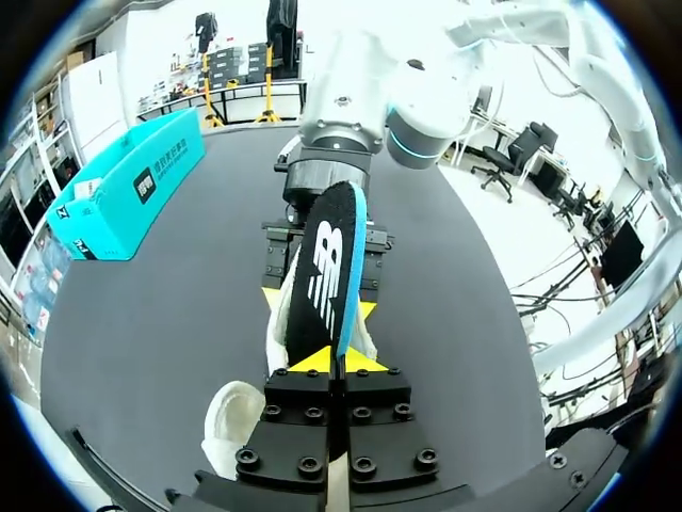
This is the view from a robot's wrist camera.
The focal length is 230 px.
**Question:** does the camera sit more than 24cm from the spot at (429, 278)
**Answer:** yes

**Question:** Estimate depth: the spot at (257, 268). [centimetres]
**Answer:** 30.6cm

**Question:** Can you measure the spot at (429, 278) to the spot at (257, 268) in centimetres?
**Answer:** 25.7cm

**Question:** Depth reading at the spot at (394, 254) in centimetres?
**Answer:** 34.8cm

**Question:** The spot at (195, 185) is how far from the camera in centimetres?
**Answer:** 42.4cm

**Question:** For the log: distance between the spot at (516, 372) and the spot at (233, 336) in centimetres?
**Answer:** 40.4cm

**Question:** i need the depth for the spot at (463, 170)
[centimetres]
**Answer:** 240.1cm

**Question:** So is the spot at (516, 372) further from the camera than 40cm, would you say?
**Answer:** no

